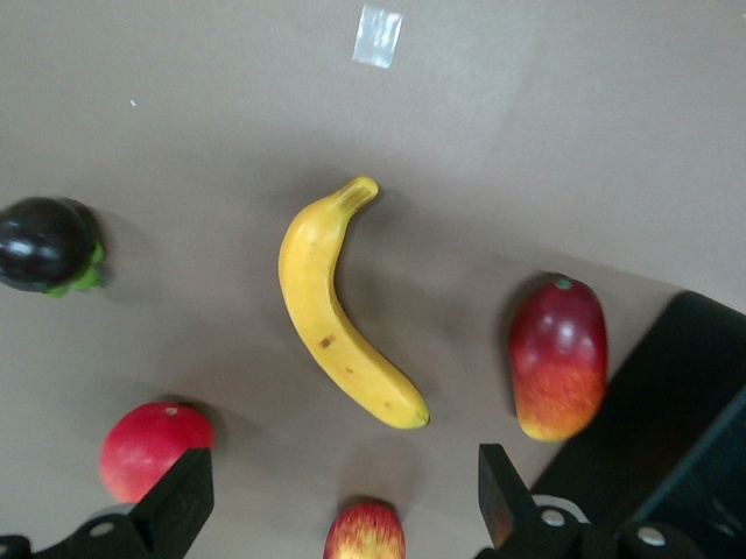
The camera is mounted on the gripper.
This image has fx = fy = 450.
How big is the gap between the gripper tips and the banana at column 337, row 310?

about 15.4 cm

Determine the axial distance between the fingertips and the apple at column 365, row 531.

about 18.2 cm

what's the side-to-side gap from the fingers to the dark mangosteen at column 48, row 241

19.4 cm to the left

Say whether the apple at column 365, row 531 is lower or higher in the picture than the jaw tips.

lower

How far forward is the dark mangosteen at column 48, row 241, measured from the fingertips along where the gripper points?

about 12.1 cm

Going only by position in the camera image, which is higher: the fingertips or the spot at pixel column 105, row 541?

the fingertips

